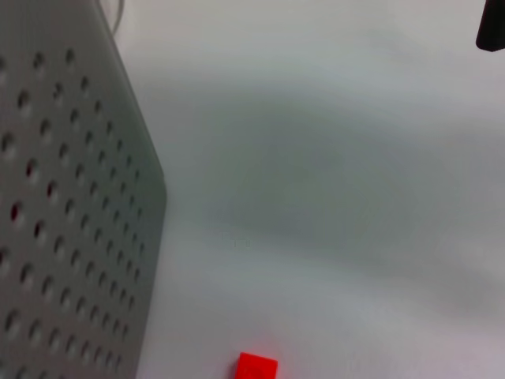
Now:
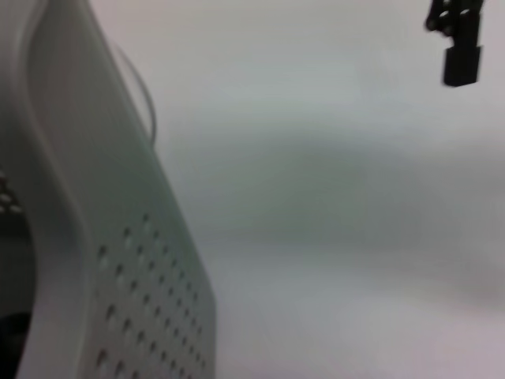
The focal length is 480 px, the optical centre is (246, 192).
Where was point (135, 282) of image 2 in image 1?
[47, 122]
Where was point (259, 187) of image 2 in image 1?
[228, 83]
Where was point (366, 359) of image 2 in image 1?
[312, 264]
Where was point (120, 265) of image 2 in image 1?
[26, 92]
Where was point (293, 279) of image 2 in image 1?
[250, 180]
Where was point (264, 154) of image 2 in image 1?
[239, 49]
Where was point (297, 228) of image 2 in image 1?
[263, 130]
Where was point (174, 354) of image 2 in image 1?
[101, 222]
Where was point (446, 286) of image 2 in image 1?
[405, 202]
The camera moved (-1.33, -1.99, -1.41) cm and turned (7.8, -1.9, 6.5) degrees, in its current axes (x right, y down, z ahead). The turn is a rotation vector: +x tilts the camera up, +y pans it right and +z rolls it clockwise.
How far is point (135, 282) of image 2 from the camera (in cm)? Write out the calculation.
Match in image 1: (47, 122)
Lens distortion: small
Corrected for the turn = (47, 122) rotated by (-7.8, 1.9, -6.5) degrees = (64, 210)
Parallax in y = 210 - 282 = -72 px
Pixels from centre = 210 - 192 = 18 px
Depth = (focal length · move down - pixels from centre · move ahead) / parallax = (480 · (-1.99) - 18 · (-1.41)) / (-72) = (-955.2 - (-25.38)) / (-72) = -929.82 / (-72) = 12.9 cm
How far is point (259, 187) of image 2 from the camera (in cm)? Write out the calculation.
Match in image 1: (228, 83)
Lens distortion: small
Corrected for the turn = (228, 83) rotated by (-7.8, 1.9, -6.5) degrees = (236, 152)
Parallax in y = 152 - 187 = -35 px
Pixels from centre = 152 - 192 = -40 px
Depth = (focal length · move down - pixels from centre · move ahead) / parallax = (480 · (-1.99) - (-40) · (-1.41)) / (-35) = (-955.2 - 56.4) / (-35) = -1011.6 / (-35) = 28.9 cm
